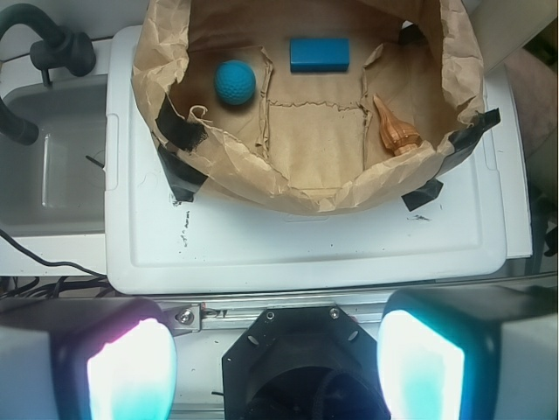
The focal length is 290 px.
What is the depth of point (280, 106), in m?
0.305
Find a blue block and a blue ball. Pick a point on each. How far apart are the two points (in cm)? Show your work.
Blue block: pixel (313, 54), depth: about 29.8 cm
Blue ball: pixel (236, 80), depth: about 28.8 cm
Offset in the image plane: about 8.6 cm
Depth offset = 29.8 - 28.8 = 1.0 cm
Total distance = sqrt(offset in the image plane^2 + depth offset^2) = sqrt(8.6^2 + 1.0^2) = 8.7 cm
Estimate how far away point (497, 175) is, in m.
0.295
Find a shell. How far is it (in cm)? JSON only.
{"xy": [400, 137], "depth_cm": 27.0}
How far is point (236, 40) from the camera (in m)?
0.305
